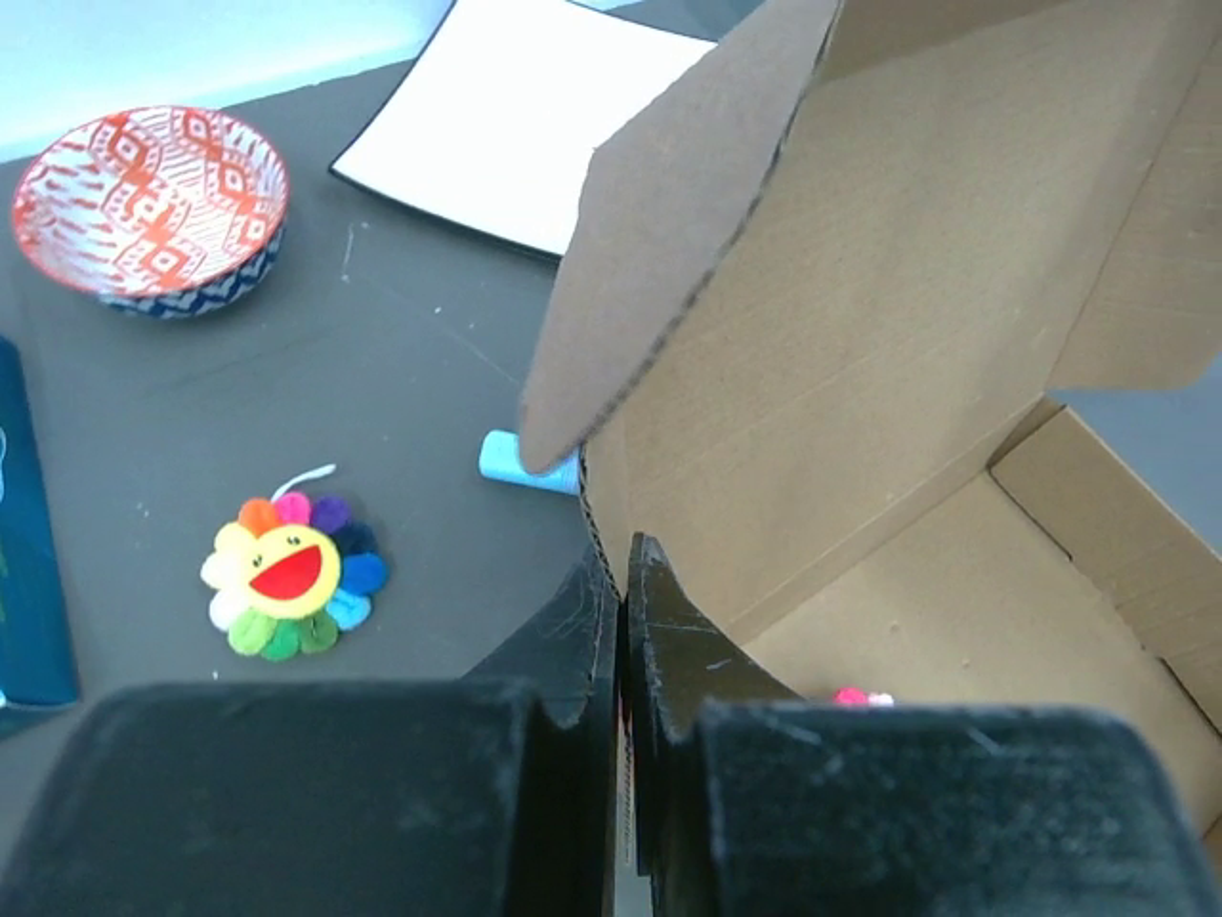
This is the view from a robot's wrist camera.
Operator: Work out how far the blue marker at pixel (499, 453) is from the paper box at pixel (909, 218).
a) 9.7 cm
b) 6.5 cm
c) 14.6 cm
d) 21.8 cm
Robot: d
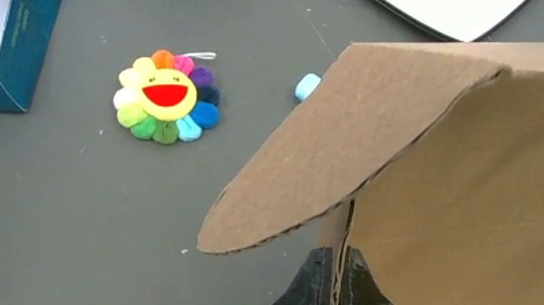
Operator: Work out how far the plush flower at pixel (165, 101) is from the paper box at pixel (537, 196).
a) 26.4 cm
b) 54.5 cm
Robot: a
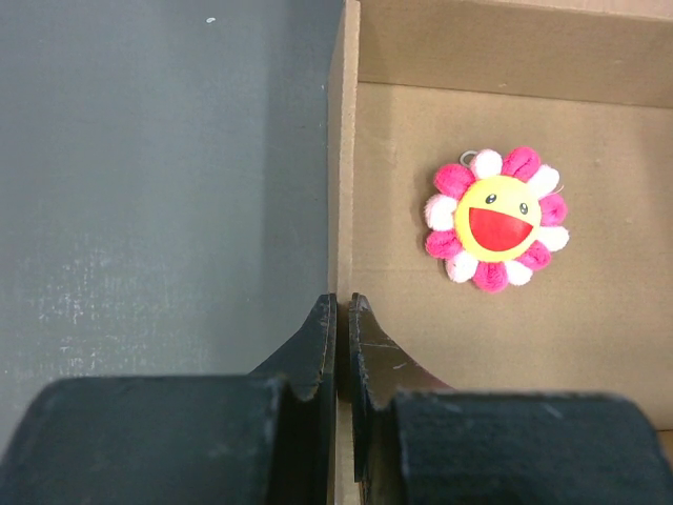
Operator: Work out how far the box at pixel (435, 79) is from the plush flower at pixel (496, 215).
a) 10.3 cm
b) 7.1 cm
Robot: b
